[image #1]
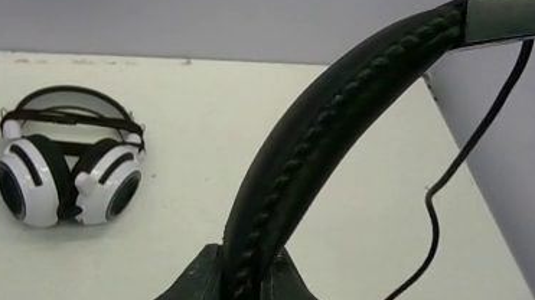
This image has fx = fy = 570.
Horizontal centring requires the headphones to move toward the right.
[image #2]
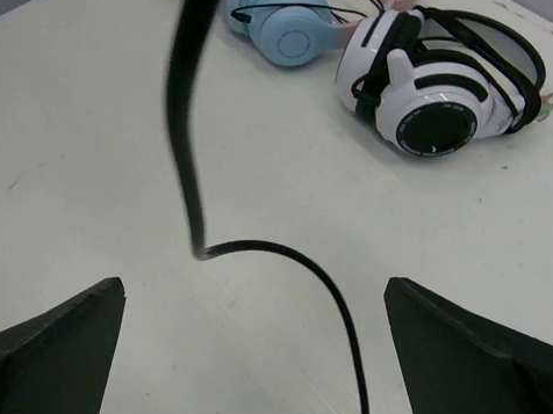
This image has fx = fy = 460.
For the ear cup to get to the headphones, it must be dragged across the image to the right.
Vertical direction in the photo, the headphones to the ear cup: up.
